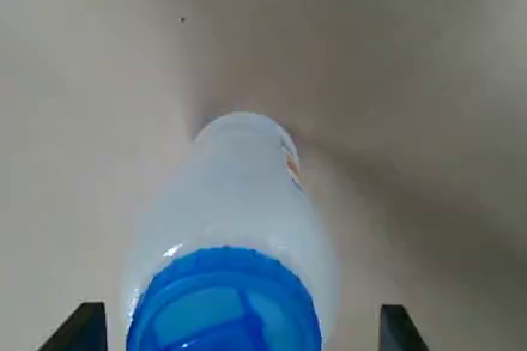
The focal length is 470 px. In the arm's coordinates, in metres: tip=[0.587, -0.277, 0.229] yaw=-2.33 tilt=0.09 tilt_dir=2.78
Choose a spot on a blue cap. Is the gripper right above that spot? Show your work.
Blue cap: at (223, 336)
Where the gripper would land: (245, 311)
Offset right in the image ≈ -0.006 m
Offset up in the image ≈ 0.004 m
Image right, in the arm's axes = (cos(yaw), sin(yaw)) = (cos(-2.33), sin(-2.33)) = (-0.688, -0.725)
Image up, in the arm's axes = (-sin(yaw), cos(yaw)) = (0.725, -0.688)
Move = offset right · image right + offset up · image up = -0.006 · (-0.688, -0.725) + 0.004 · (0.725, -0.688) = (0.007, 0.002) m
Target = tip + move = (0.587, -0.277) + (0.007, 0.002) = (0.594, -0.275) m
Length of the move = √(0.007² + 0.002²) = 0.007 m
Lined up (within 0.02 m)? 0.007 < 0.02, so yes
